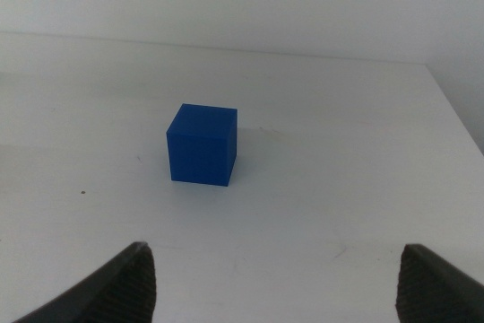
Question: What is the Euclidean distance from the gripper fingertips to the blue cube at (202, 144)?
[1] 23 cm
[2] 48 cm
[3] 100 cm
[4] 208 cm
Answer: [1]

